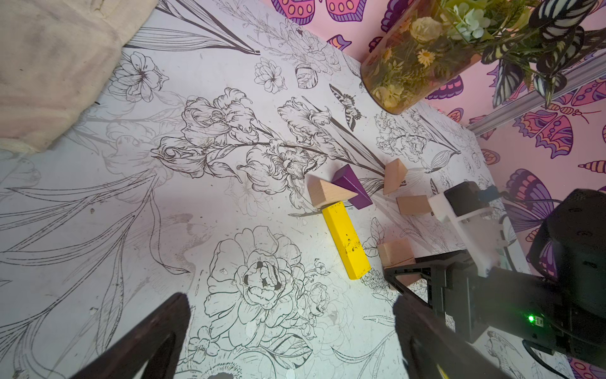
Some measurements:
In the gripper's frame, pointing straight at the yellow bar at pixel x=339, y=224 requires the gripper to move down.
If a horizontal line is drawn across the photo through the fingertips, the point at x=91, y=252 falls above it.
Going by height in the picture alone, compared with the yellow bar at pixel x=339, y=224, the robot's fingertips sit lower.
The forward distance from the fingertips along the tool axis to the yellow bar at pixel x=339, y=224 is 163 mm.
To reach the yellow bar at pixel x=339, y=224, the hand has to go right.
